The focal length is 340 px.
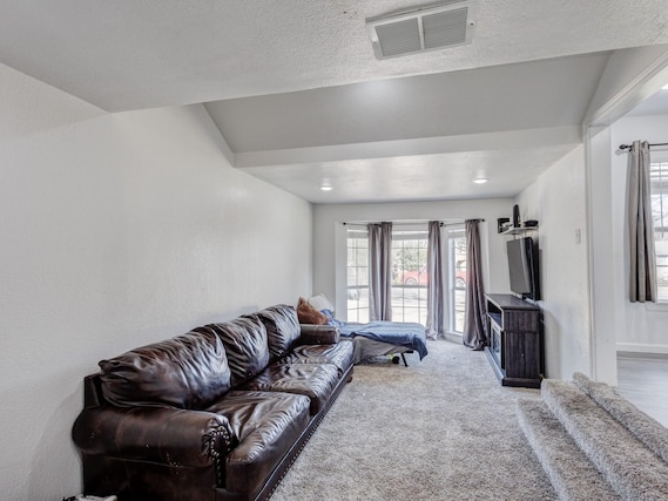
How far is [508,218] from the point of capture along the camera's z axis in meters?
4.78

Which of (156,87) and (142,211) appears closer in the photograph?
(156,87)

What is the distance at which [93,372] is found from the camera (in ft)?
6.65

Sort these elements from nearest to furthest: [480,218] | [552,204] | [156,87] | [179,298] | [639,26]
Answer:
[639,26] → [156,87] → [179,298] → [552,204] → [480,218]

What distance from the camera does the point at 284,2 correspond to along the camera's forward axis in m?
1.14

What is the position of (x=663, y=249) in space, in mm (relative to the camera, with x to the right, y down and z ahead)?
(4073, -15, 4022)

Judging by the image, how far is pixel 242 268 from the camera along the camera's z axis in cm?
364

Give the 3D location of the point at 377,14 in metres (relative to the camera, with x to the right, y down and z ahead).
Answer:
(0.15, -0.82, 1.18)

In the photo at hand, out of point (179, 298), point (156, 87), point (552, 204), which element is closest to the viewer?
point (156, 87)

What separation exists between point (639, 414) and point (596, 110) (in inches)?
79.7

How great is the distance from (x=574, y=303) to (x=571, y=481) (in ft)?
5.41

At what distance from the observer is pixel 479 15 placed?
3.86 ft

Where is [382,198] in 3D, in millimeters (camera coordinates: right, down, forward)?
(757, -801, 5266)

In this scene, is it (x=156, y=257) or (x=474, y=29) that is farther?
(x=156, y=257)

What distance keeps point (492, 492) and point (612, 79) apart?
2.73m

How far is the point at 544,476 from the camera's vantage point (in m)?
2.01

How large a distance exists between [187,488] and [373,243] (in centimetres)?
456

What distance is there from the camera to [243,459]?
165 centimetres

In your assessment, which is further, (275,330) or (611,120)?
(275,330)

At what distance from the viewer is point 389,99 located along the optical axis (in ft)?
9.14

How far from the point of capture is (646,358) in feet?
12.9

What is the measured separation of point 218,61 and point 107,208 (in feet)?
3.95

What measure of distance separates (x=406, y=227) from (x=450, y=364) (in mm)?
2484
